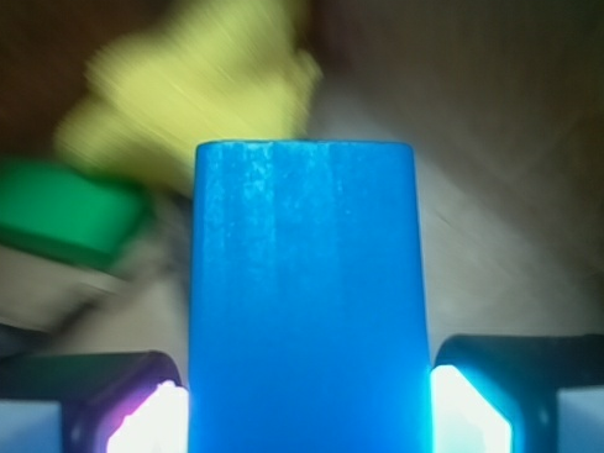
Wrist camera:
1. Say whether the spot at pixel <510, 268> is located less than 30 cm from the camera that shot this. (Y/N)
Y
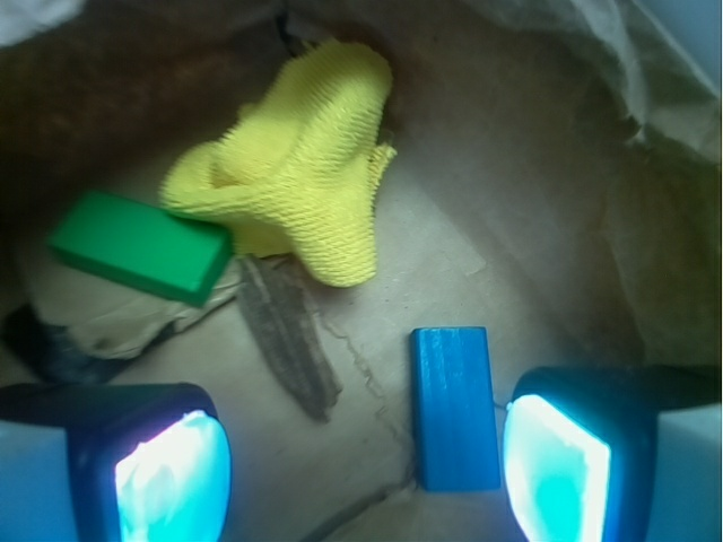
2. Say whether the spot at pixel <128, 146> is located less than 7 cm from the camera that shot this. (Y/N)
N
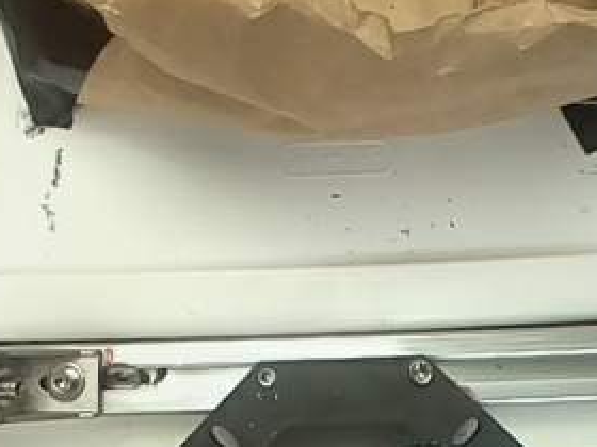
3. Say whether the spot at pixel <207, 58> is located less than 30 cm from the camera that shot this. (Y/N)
Y
